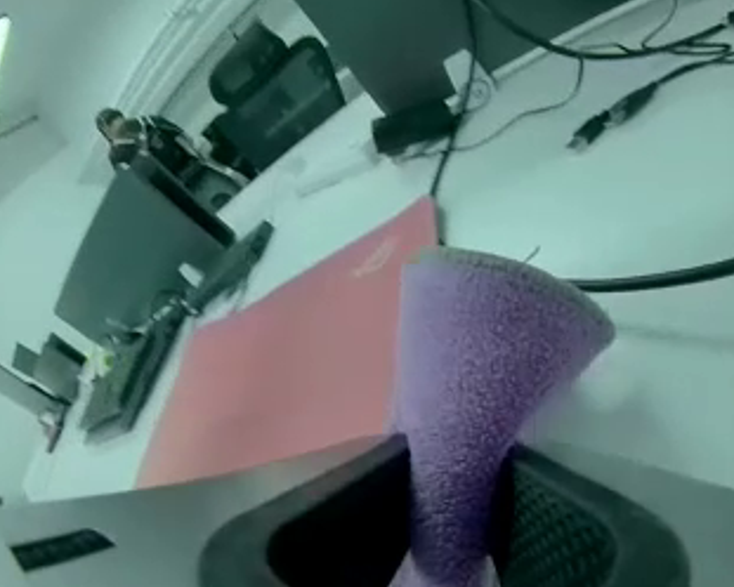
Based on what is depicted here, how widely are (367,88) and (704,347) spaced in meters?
0.420

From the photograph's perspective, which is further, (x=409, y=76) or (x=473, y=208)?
(x=409, y=76)

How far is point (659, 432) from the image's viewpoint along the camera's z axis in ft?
0.310

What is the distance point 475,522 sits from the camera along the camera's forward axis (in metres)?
0.082

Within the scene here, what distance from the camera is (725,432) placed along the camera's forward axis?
77 mm

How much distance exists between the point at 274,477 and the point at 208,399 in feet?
1.094

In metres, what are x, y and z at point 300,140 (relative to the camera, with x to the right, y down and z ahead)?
(-0.245, -0.527, 1.202)

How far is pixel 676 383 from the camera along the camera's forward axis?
3.82 inches

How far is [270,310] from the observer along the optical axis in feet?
1.281

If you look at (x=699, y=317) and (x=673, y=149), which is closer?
(x=699, y=317)

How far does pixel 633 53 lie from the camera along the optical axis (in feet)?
0.632

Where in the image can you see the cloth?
(487, 333)

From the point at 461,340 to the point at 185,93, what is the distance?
469.1 centimetres

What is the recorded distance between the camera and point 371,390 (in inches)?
8.30

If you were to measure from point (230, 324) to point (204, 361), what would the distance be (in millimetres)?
56

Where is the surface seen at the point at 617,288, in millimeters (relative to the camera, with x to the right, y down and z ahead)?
(95, 0, 116)

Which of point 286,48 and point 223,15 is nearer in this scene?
point 286,48

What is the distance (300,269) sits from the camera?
16.02 inches
